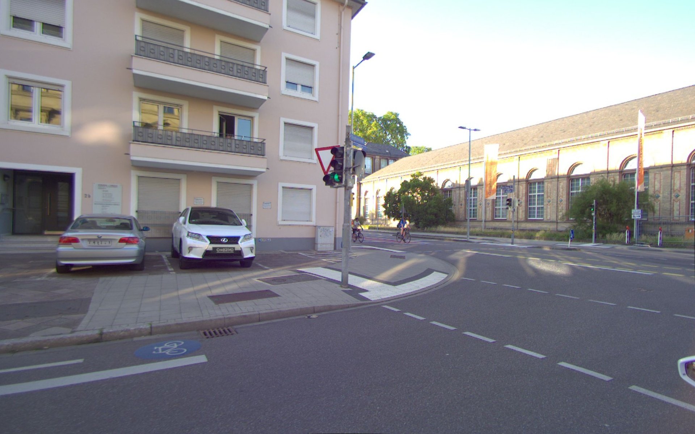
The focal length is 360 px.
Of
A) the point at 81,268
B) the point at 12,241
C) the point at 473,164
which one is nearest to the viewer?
the point at 81,268

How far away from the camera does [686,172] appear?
108 feet

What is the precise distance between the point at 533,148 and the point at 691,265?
30911 mm

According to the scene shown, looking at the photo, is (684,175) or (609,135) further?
(609,135)

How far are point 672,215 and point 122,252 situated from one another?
39.1m

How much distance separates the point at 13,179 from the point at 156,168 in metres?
4.75

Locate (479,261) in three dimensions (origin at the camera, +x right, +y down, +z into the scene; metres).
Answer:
(5.01, 1.54, 13.79)

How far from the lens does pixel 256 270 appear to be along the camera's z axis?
9.33 metres

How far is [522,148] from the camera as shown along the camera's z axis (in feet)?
139

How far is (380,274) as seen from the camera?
9.86m

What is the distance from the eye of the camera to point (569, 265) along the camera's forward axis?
12700mm

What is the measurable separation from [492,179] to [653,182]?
1404cm

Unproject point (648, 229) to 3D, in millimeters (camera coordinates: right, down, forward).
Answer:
(26324, 824, 31445)

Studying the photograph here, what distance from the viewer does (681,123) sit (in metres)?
29.6

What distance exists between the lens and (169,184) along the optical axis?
13.1 meters

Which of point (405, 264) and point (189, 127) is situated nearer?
point (405, 264)

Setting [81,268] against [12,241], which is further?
[12,241]

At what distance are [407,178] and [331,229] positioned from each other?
40400 mm

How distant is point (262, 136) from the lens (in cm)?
1476

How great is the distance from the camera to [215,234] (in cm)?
918

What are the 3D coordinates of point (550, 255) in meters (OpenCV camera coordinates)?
(9.01, 1.53, 16.02)

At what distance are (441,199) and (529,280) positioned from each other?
4114 centimetres

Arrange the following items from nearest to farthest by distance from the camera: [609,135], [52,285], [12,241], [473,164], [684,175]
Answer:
[52,285], [12,241], [684,175], [609,135], [473,164]
